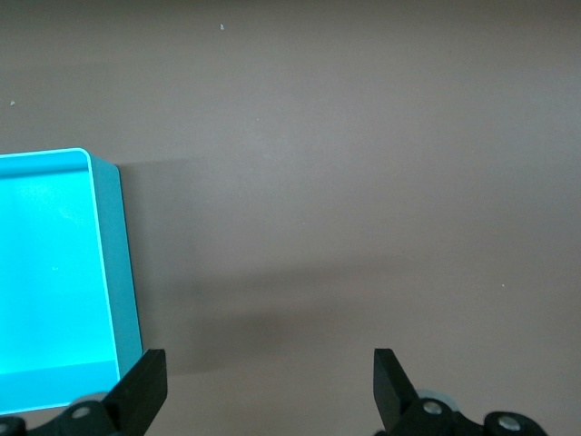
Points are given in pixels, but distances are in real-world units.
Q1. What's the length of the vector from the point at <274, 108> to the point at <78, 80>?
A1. About 28.9 cm, straight-line.

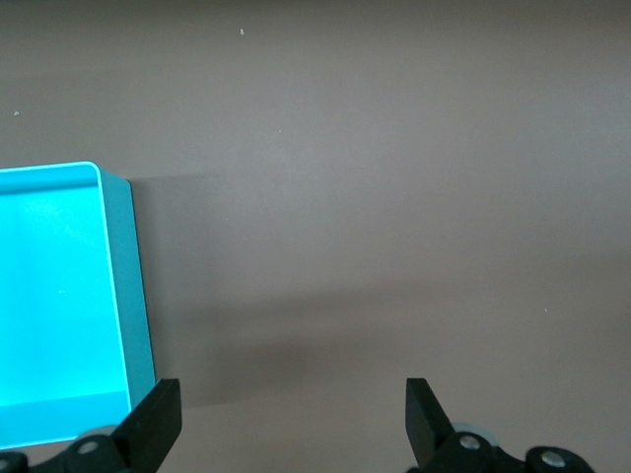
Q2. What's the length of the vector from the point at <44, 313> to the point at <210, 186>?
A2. About 29.5 cm, straight-line.

